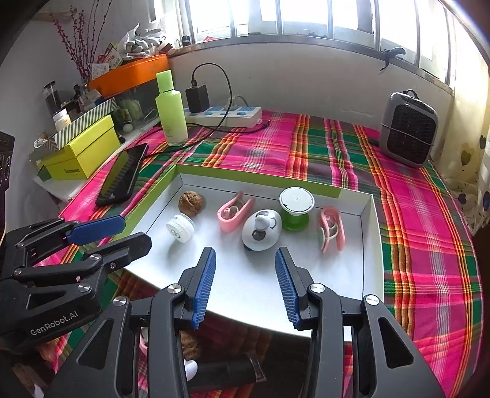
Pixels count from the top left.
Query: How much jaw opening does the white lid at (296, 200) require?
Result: Roughly 1.3 inches.
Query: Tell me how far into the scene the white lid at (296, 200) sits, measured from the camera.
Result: Roughly 6.8 inches.
